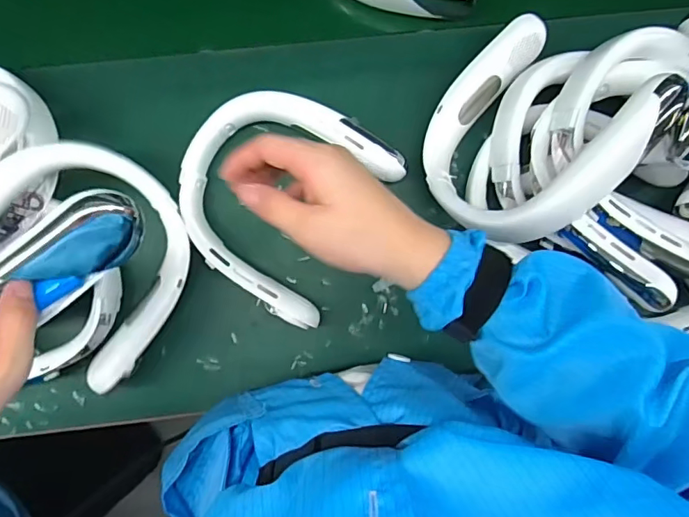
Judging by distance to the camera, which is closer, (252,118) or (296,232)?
(296,232)

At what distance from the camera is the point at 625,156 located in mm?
419

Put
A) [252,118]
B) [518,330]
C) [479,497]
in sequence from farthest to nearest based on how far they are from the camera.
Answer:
[252,118]
[518,330]
[479,497]

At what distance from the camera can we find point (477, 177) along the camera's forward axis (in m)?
0.54

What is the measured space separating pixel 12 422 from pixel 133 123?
34.0 centimetres

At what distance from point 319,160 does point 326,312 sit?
28.9cm

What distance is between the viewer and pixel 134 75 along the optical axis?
0.55 metres

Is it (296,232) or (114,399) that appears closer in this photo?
(296,232)

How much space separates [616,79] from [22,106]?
0.53 meters

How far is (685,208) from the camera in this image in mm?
496

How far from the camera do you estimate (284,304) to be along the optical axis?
0.52 m

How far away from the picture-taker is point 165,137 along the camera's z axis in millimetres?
571

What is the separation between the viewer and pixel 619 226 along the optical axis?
0.47 m

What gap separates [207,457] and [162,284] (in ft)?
0.59

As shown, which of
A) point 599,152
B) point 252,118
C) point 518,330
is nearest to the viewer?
point 518,330

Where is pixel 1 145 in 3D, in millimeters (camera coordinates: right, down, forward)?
(-286, -95, 443)

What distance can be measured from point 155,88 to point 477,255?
1.347 feet

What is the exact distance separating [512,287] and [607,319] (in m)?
0.05

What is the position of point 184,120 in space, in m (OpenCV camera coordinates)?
(-0.175, -0.151, 0.573)

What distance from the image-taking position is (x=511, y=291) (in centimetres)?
30.4

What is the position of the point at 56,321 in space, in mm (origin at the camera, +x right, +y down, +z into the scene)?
(-292, 64, 538)

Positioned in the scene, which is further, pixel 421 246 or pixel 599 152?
pixel 599 152

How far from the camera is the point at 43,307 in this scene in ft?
1.08
